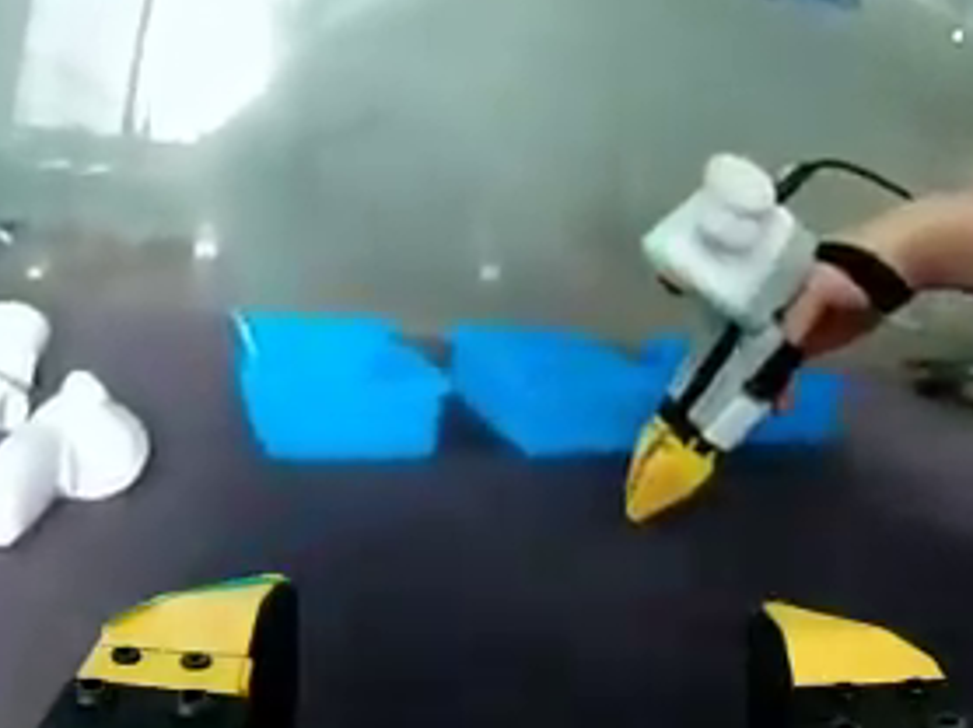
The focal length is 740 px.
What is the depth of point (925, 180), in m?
1.114
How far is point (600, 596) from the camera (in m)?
0.314
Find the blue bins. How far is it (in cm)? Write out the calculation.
Location: (334, 393)
Edge pixels: (243, 386), (446, 386)
Span in pixels = 446 − 243 = 203 px
Physical span ≈ 12.0 cm
Distance from the camera = focal length × physical span ÷ span in pixels = 740 × 12.0 ÷ 203 = 43.7 cm
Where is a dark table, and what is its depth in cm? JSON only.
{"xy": [516, 628], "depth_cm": 28.0}
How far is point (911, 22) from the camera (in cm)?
104.0
